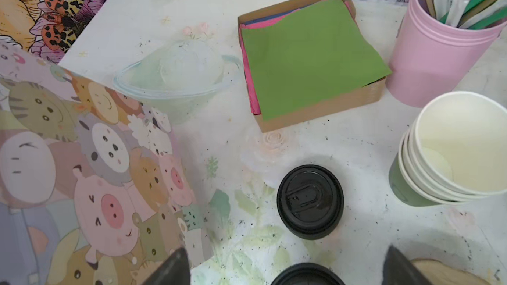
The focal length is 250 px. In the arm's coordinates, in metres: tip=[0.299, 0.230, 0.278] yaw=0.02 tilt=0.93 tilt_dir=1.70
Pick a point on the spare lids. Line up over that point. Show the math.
Spare lids: pixel (309, 199)
Where the gripper would land: (312, 253)
Offset right in the image ≈ 0.002 m
Offset up in the image ≈ 0.057 m
Image right, in the arm's axes = (cos(yaw), sin(yaw)) = (cos(0.02), sin(0.02)) = (1.000, 0.020)
Image up, in the arm's axes = (-sin(yaw), cos(yaw)) = (-0.020, 1.000)
Move = offset right · image right + offset up · image up = 0.002 · (1.000, 0.020) + 0.057 · (-0.020, 1.000) = (0.001, 0.057) m
Target = tip + move = (0.299, 0.230) + (0.001, 0.057) = (0.300, 0.287) m
Distance to move = √(0.001² + 0.057²) = 0.057 m
Lined up before the move (within 0.02 m)? 0.057 ≥ 0.02, so no
